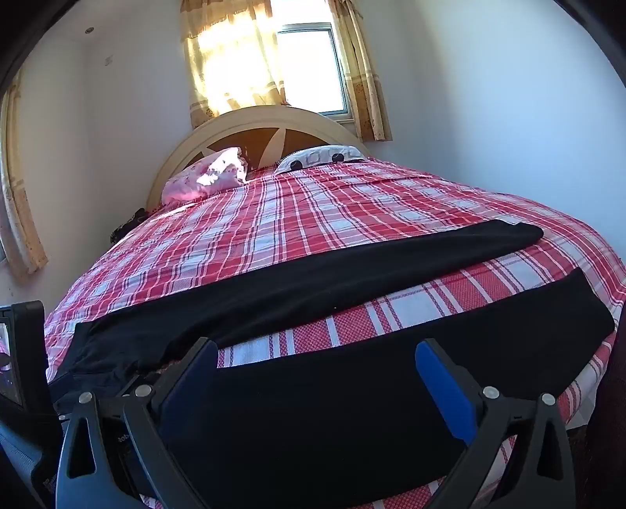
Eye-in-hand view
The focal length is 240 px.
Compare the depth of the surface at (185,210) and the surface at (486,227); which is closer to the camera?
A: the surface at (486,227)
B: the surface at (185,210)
A: the surface at (486,227)
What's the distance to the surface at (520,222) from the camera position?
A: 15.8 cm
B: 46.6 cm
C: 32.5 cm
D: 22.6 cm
C: 32.5 cm
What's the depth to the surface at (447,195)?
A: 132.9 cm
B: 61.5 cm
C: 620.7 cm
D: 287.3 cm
B: 61.5 cm
